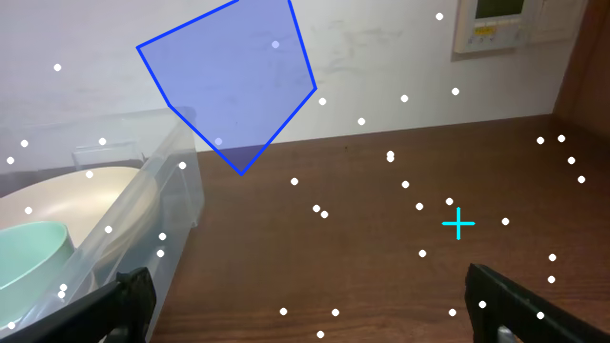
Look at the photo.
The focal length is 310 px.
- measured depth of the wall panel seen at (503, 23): 527 millimeters
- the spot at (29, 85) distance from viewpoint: 548 millimeters
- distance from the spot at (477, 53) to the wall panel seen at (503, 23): 58 millimeters
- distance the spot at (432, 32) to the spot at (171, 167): 484 millimeters
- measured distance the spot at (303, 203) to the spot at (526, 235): 267 millimeters
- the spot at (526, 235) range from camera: 339 millimeters
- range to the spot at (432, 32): 536 millimeters
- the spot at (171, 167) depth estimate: 321 millimeters
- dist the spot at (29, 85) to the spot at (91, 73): 116 millimeters
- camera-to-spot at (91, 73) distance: 543 millimeters
